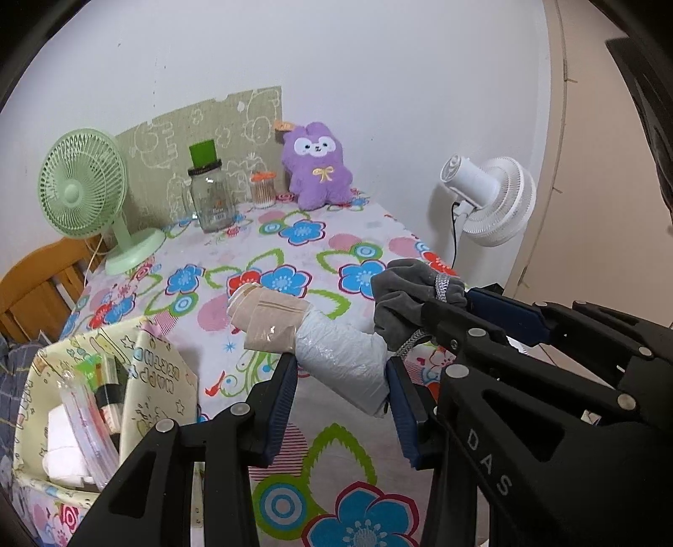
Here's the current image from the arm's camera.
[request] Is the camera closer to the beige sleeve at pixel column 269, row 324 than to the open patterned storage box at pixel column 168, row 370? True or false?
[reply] true
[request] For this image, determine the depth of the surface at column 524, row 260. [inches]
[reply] Close to 40.9 in.
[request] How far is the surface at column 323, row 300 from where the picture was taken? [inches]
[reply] The camera is 12.4 in from the surface at column 323, row 300.
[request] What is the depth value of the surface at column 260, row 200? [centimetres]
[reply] Depth: 54.3 cm.
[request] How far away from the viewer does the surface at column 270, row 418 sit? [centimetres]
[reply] Around 7.5 cm.
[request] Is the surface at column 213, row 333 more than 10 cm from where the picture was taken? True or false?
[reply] true
